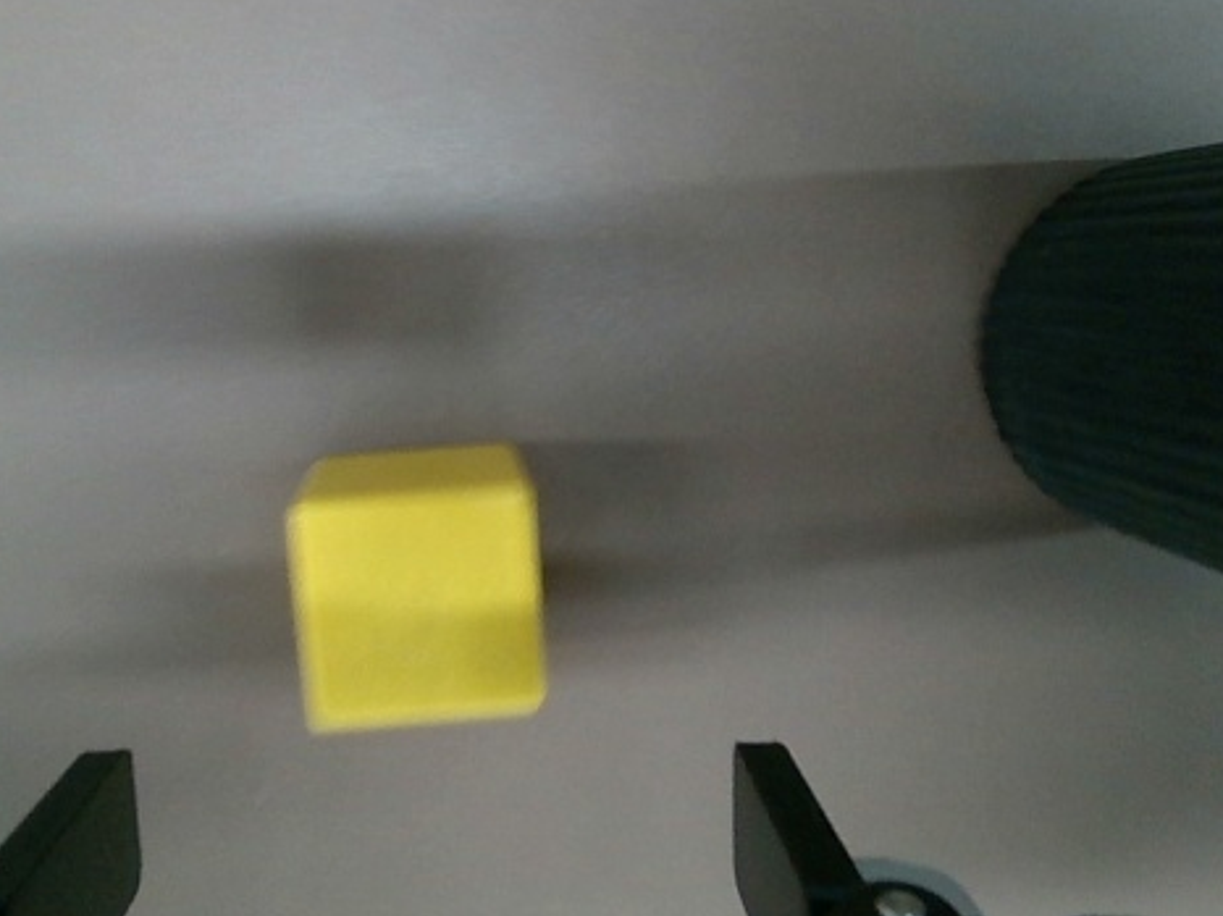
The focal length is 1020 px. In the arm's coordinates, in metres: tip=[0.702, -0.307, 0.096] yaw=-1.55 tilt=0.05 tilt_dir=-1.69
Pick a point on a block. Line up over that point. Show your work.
Block: pixel (418, 586)
Spot straight below the gripper: (437, 648)
Error right in the picture ≈ -0.004 m
Error up in the picture ≈ 0.013 m
Picture right, in the arm's axes = (cos(yaw), sin(yaw)) = (cos(-1.55), sin(-1.55)) = (0.021, -1.000)
Picture up, in the arm's axes = (-sin(yaw), cos(yaw)) = (1.000, 0.021)
Move = error right · picture right + error up · picture up = -0.004 · (0.021, -1.000) + 0.013 · (1.000, 0.021) = (0.013, 0.004) m
Goal = tip + move = (0.702, -0.307) + (0.013, 0.004) = (0.715, -0.303) m
Distance to move = √(0.013² + 0.004²) = 0.014 m
Lined up before moving (within 0.02 m)? 0.014 < 0.02, so yes
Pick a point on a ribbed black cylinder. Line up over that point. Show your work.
Ribbed black cylinder: pixel (1192, 366)
Spot straight below the gripper: (437, 648)
Error right in the picture ≈ 0.145 m
Error up in the picture ≈ 0.059 m
Picture right, in the arm's axes = (cos(yaw), sin(yaw)) = (cos(-1.55), sin(-1.55)) = (0.021, -1.000)
Picture up, in the arm's axes = (-sin(yaw), cos(yaw)) = (1.000, 0.021)
Move = error right · picture right + error up · picture up = 0.145 · (0.021, -1.000) + 0.059 · (1.000, 0.021) = (0.062, -0.144) m
Goal = tip + move = (0.702, -0.307) + (0.062, -0.144) = (0.764, -0.451) m
Distance to move = √(0.062² + (-0.144)²) = 0.157 m
Lined up before moving (within 0.02 m)? 0.157 ≥ 0.02, so no
